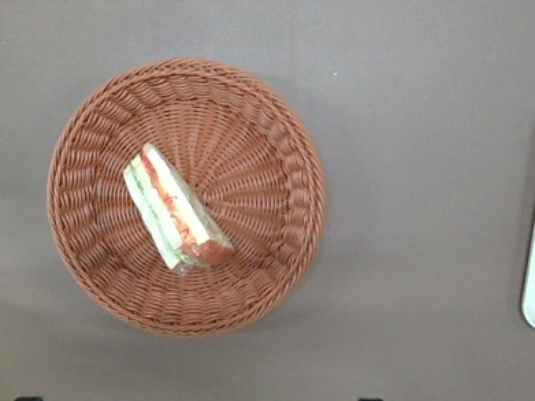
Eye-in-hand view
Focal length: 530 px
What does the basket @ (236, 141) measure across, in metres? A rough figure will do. 0.29 metres
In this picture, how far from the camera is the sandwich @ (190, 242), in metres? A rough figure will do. 0.49 metres
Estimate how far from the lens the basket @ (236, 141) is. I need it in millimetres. 584 millimetres
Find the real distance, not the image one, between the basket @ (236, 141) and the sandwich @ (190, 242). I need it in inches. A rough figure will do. 6 inches
